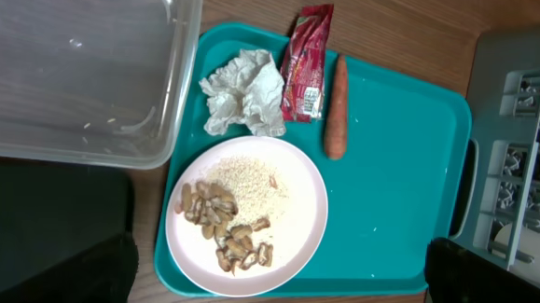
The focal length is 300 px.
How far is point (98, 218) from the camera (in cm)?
30.6
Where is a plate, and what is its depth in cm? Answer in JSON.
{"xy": [259, 280], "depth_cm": 36.3}
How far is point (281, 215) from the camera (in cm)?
36.4
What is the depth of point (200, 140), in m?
0.33
